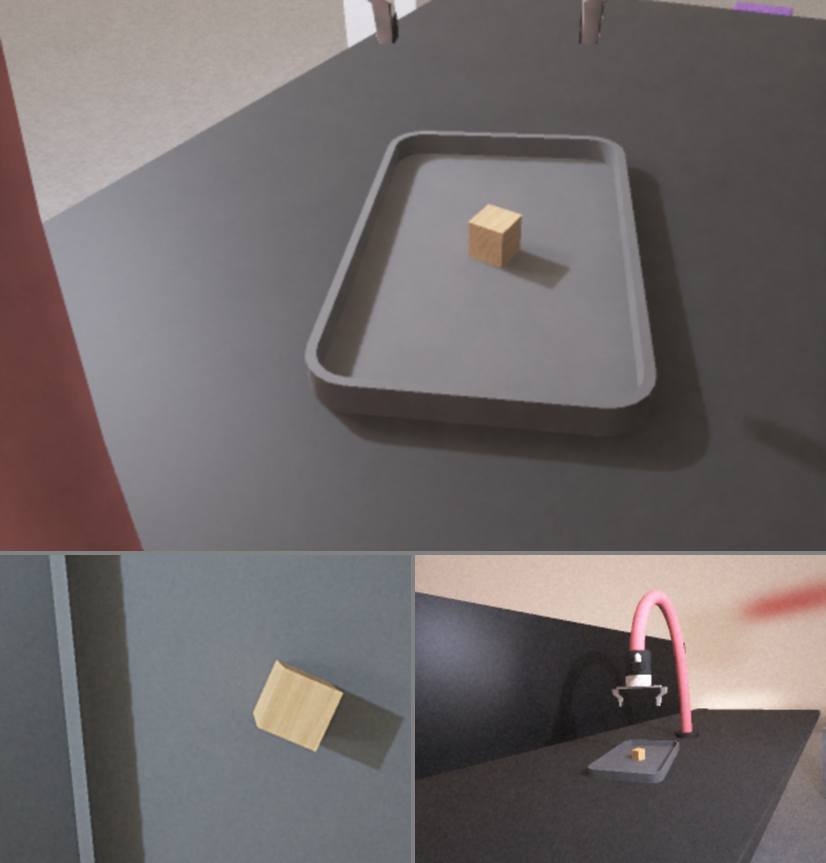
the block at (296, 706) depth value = 21.9 centimetres.
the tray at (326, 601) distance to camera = 23.8 centimetres.
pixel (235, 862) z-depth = 26.3 centimetres.
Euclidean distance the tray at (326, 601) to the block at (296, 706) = 5.3 centimetres.
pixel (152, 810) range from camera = 25.9 centimetres.
